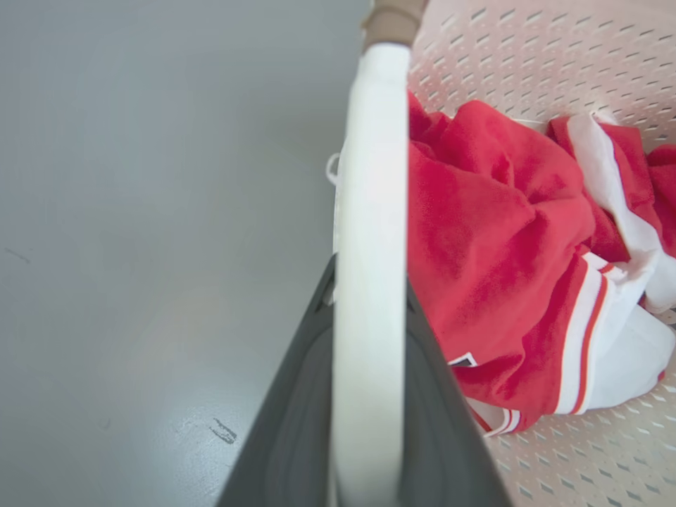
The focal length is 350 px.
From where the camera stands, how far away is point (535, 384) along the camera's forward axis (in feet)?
0.54

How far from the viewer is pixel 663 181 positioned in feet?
0.66

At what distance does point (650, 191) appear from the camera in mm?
198

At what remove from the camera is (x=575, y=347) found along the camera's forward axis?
16.3 centimetres

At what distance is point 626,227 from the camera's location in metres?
0.18

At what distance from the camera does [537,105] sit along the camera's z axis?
0.658 feet

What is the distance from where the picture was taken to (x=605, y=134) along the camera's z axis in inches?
7.94

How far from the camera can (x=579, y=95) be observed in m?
0.19
